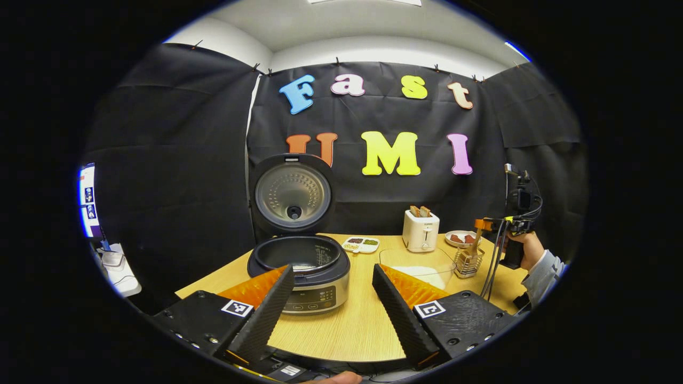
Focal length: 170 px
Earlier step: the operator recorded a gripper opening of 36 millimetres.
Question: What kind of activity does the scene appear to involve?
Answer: It appears to be a food preparation task using hand-held grippers.

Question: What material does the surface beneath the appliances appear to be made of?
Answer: The surface appears to be light-coloured wood.

Question: Quick check: how far is the holder near (468, 261) from point (454, 140)? Give it in inches.
Answer: roughly 31.4 inches

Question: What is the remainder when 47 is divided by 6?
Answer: The remainder is 5.

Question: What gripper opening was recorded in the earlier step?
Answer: The recorded gripper opening was 36 millimetres.

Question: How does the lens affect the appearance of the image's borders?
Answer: The fisheye view is surrounded by a dark, rounded border.

